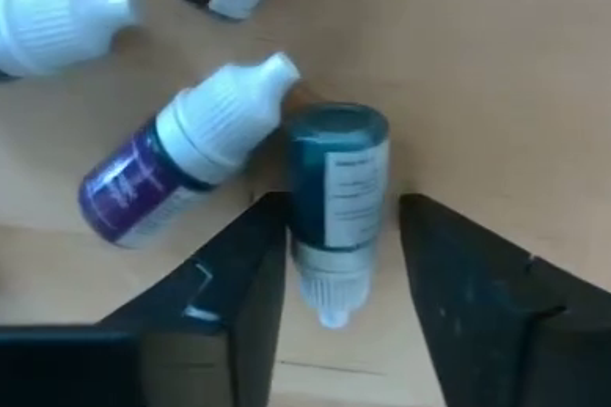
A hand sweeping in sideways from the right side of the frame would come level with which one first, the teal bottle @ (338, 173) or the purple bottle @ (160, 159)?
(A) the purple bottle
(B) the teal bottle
B
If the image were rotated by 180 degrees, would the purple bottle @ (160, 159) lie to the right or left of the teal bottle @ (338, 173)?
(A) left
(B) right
B
